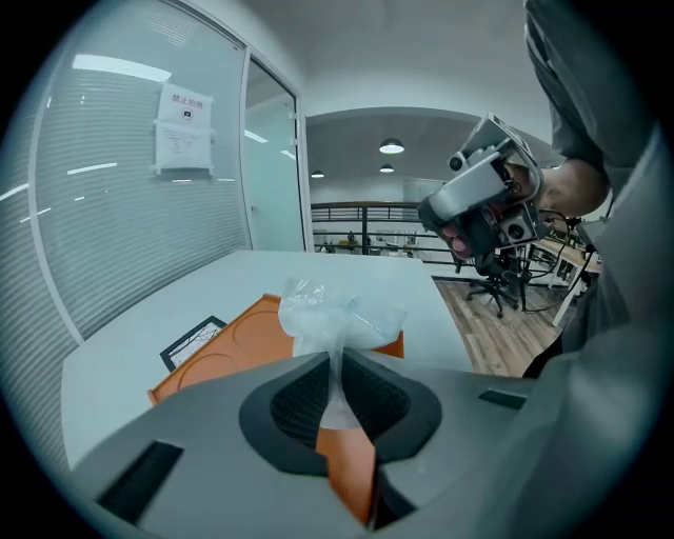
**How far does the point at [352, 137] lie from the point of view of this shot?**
Roughly 371.9 cm.

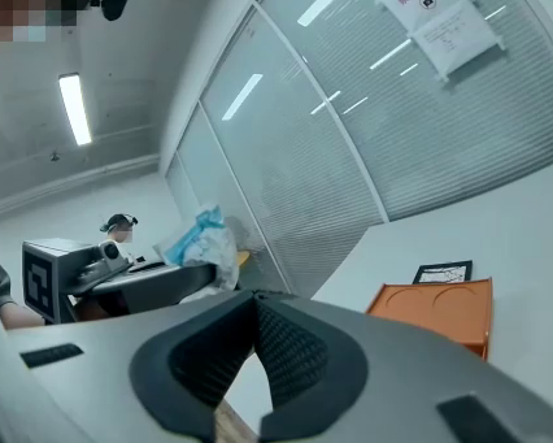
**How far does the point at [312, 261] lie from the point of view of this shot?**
Roughly 155.3 cm.

